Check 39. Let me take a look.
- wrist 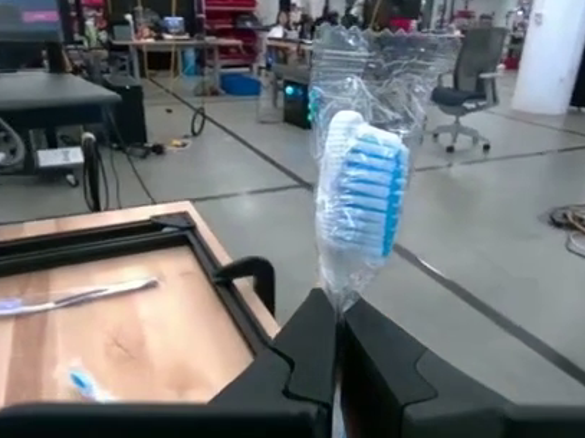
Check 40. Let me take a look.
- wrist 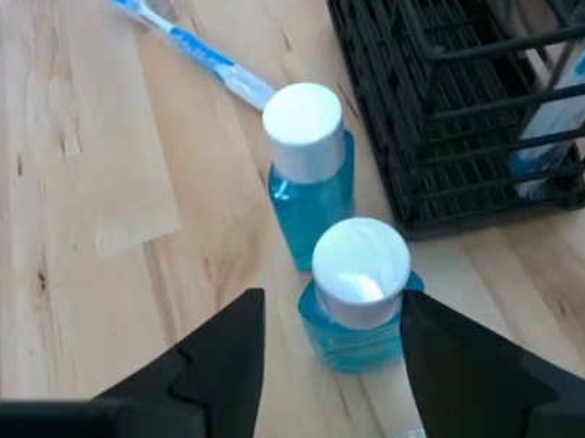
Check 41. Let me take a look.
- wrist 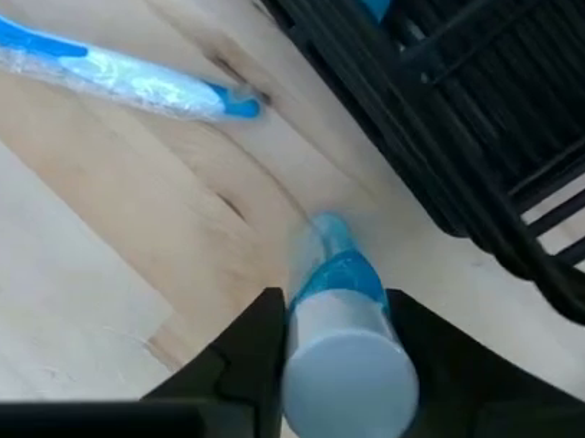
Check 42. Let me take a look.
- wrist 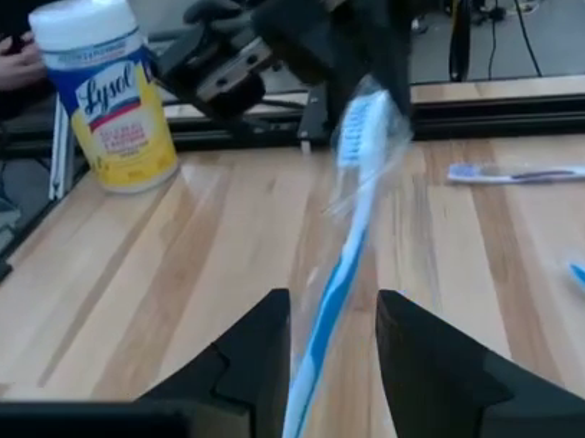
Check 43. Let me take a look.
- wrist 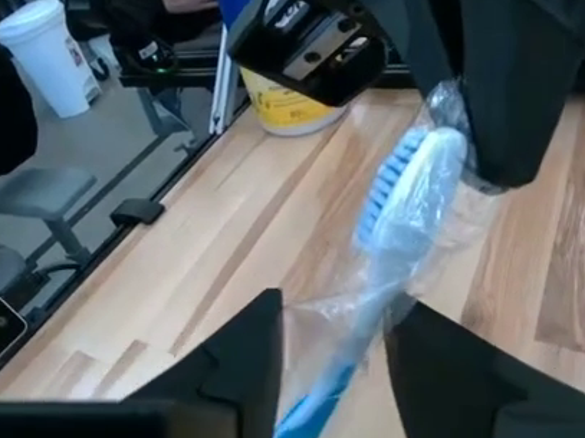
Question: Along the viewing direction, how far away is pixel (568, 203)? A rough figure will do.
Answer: 1 ft

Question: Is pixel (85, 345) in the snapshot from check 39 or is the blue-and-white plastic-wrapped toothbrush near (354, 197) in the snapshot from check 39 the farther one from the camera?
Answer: pixel (85, 345) in the snapshot from check 39

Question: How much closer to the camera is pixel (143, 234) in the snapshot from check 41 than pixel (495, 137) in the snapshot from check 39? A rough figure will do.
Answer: 15 ft

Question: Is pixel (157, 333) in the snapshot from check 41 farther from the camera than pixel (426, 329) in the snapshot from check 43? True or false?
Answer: true

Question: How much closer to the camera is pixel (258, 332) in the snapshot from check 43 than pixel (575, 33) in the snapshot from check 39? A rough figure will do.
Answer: 17 ft

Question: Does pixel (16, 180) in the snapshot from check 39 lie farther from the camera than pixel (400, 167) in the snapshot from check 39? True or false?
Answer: true

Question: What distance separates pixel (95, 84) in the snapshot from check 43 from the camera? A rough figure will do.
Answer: 10 ft

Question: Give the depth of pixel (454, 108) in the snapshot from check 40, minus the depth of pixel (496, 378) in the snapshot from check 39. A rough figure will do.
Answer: -5 ft

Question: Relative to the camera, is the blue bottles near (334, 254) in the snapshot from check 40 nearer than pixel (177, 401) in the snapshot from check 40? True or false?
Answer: false

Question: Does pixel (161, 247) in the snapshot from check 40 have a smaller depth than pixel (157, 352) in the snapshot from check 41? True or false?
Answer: false

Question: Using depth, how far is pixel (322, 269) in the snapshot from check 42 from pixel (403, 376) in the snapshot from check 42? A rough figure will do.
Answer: 1 ft

